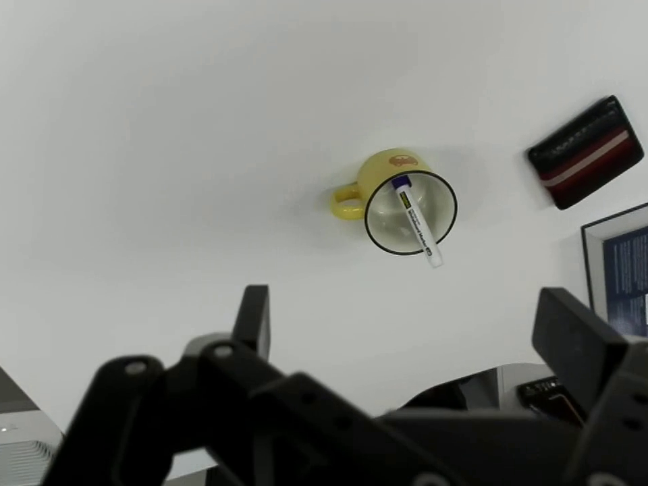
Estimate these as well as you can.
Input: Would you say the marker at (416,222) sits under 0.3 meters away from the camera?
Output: no
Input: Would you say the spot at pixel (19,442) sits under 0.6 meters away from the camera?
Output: no
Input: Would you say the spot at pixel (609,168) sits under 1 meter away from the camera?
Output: yes
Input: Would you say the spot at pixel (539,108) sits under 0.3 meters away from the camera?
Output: no
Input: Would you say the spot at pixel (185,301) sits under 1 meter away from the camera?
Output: yes
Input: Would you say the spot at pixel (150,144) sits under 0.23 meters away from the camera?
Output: no
